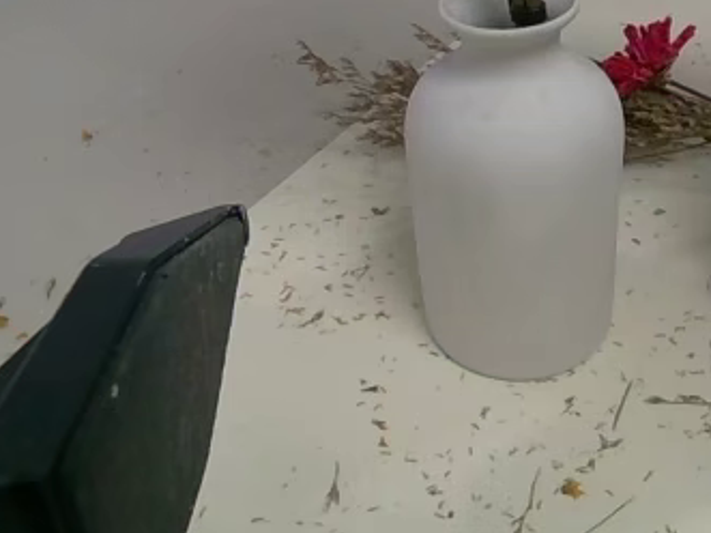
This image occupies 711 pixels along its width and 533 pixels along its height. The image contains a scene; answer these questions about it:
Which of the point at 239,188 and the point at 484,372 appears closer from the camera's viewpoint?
the point at 484,372

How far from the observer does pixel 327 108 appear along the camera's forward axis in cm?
47.4

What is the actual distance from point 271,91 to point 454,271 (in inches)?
9.79

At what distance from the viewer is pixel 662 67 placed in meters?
0.37

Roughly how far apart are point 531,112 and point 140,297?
0.625 feet

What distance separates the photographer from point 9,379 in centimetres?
7.0

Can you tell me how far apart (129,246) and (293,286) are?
0.915ft

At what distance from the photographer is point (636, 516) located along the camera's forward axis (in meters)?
0.26

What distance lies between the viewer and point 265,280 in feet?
1.21

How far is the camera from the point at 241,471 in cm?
29.8

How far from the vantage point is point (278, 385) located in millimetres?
324

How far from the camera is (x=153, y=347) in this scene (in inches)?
3.06

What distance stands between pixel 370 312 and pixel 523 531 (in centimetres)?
11.2

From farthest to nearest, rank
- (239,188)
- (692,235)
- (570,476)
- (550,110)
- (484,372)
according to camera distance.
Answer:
(239,188)
(692,235)
(484,372)
(570,476)
(550,110)

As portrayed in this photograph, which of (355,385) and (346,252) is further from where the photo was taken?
(346,252)

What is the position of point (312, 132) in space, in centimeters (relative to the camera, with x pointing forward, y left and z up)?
(45.8, 2.3, 7.3)

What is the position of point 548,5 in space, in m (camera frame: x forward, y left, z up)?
(0.256, -0.061, 0.082)

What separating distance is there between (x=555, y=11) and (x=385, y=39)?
11.24 inches

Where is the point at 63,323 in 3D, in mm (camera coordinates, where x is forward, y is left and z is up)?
(74, 24, -5)

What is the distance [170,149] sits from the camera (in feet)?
1.51

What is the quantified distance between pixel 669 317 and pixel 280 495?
15.9 cm

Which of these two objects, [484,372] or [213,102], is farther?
[213,102]

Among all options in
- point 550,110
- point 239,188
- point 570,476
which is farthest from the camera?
point 239,188
